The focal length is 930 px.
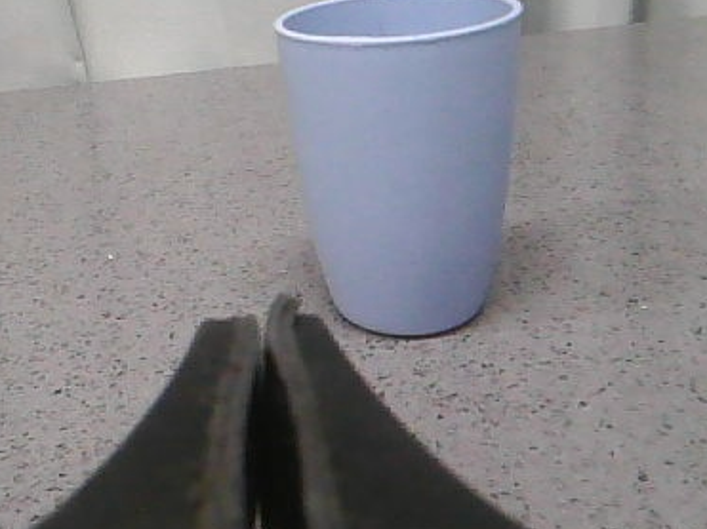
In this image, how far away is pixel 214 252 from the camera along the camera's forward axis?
38.8 centimetres

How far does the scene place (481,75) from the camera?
27.3 centimetres

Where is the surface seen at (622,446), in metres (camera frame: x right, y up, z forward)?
(0.071, -0.048, 0.266)

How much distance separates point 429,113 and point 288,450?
189 mm

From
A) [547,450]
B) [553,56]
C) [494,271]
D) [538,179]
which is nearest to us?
[547,450]

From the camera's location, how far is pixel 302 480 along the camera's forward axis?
0.09m

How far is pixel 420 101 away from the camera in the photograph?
269mm

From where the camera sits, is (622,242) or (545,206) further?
(545,206)

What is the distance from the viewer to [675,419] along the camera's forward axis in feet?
0.91

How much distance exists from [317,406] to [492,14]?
0.24 meters

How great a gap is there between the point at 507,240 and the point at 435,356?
0.303ft

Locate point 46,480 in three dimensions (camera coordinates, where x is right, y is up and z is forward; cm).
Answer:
(-8.5, -6.0, 26.0)

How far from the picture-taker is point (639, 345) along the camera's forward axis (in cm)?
31.1

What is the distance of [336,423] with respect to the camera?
0.09m

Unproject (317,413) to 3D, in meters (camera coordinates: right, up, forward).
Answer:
(-0.004, -0.015, 0.094)

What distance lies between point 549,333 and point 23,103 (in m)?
0.44

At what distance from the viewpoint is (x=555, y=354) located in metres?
0.31

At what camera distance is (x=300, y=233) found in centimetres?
40.1

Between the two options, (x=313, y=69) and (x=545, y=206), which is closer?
(x=313, y=69)

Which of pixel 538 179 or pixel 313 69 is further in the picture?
pixel 538 179

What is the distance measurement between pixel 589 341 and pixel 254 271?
0.13 metres

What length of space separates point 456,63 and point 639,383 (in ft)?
0.36

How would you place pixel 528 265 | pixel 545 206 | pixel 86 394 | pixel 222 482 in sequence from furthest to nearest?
pixel 545 206 > pixel 528 265 > pixel 86 394 > pixel 222 482
